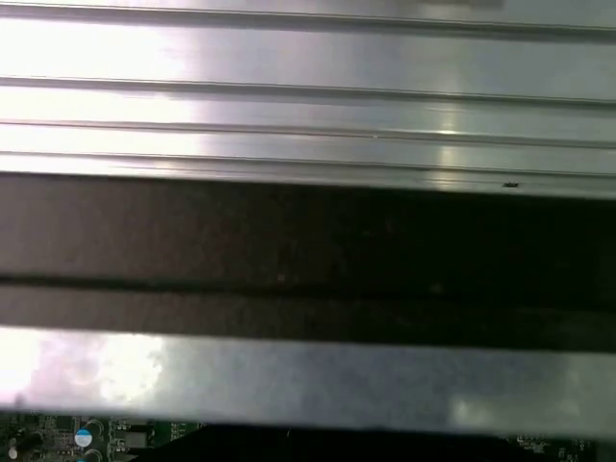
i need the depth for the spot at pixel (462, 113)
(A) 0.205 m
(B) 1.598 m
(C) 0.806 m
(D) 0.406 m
A

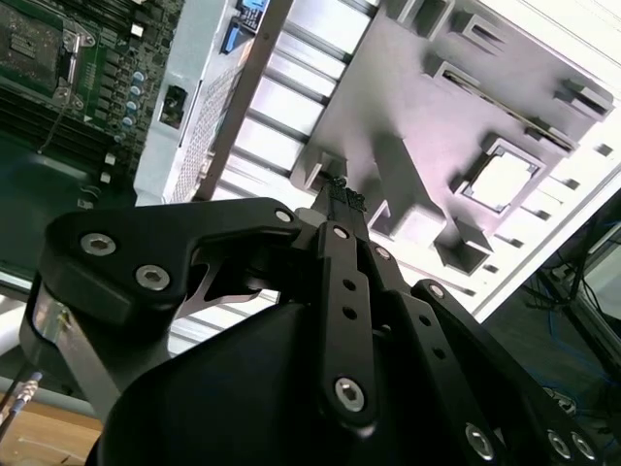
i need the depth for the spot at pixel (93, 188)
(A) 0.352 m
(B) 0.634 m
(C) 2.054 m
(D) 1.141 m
A

